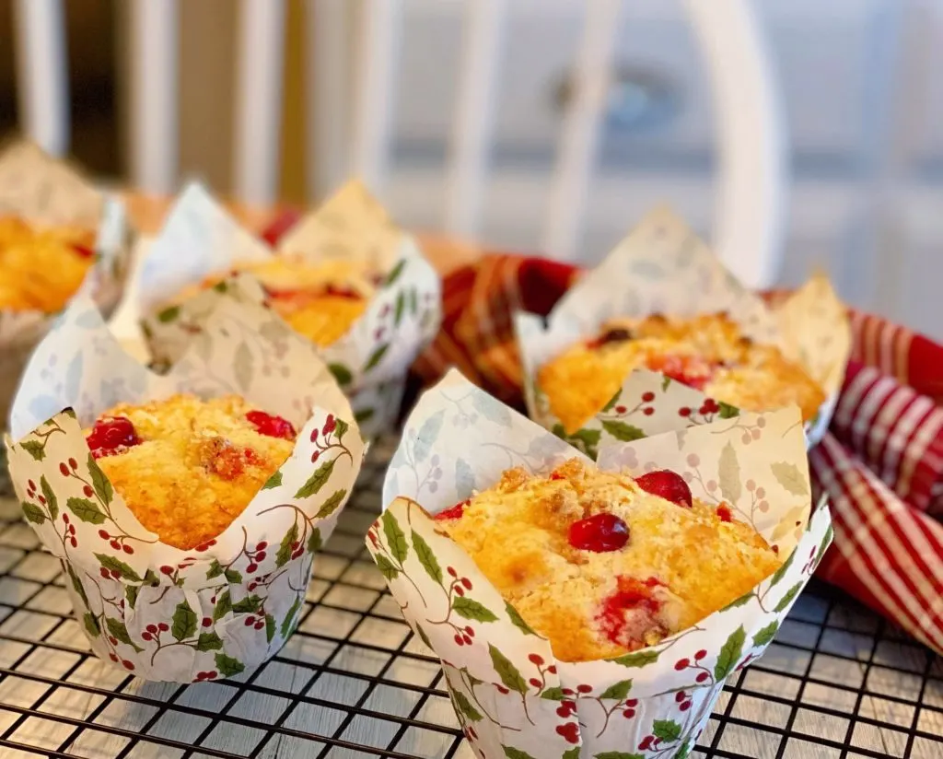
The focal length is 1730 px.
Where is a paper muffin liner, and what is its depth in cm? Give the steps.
Position in the image: (525, 661)
Edge pixels: (386, 578), (809, 578)
Size in pixels = 809 - 386 = 423 px
Physical size ≈ 8.3 cm
Distance from the camera = focal length * physical size / size in pixels = 1730 * 8.3 / 423 = 33.9 cm
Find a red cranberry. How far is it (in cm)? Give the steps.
Position in the image: (599, 533)
Edge pixels: (568, 535), (628, 531)
Size in pixels = sqrt((628 - 568)^2 + (535 - 531)^2) = 60 px
Physical size ≈ 1.2 cm
Distance from the camera = focal length * physical size / size in pixels = 1730 * 1.2 / 60 = 34.6 cm
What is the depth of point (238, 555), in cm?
36.0
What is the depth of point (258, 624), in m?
0.38
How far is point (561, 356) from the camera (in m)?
0.48
